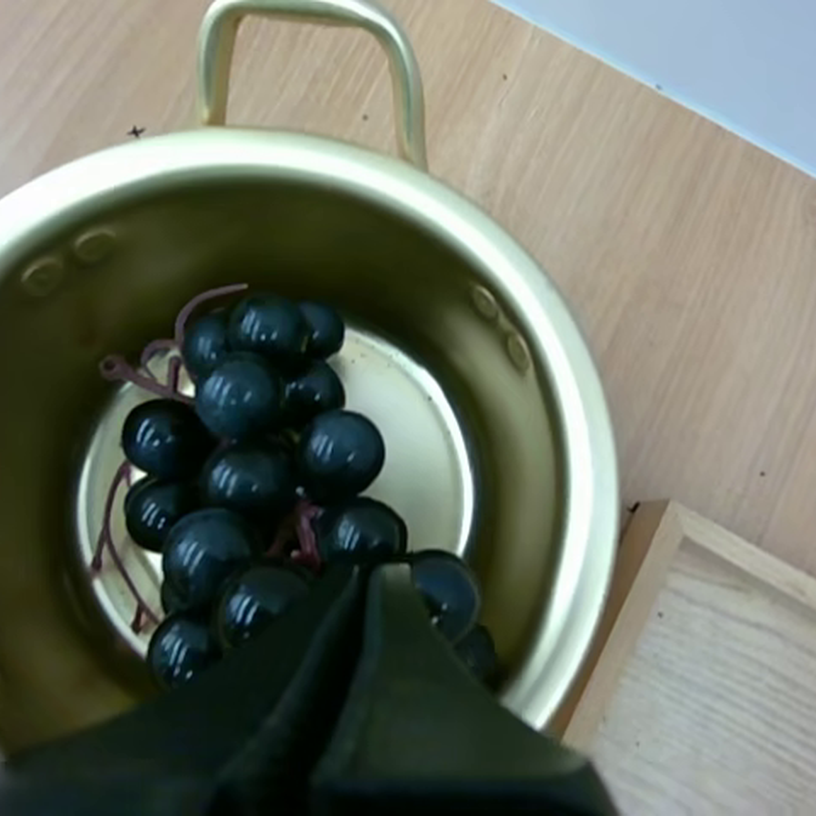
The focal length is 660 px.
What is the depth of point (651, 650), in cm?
20.4
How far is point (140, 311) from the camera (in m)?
0.185
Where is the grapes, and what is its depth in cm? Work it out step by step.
Location: (245, 400)
Opposite edges: (210, 431), (270, 371)
Apparent size = sqrt((270 - 210)^2 + (431 - 371)^2) = 85 px
Physical size: about 2.0 cm
Depth = focal length * physical size / apparent size = 660 * 2.0 / 85 = 15.5 cm
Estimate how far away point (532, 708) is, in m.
0.137
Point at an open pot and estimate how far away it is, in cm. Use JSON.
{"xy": [577, 442], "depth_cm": 14.9}
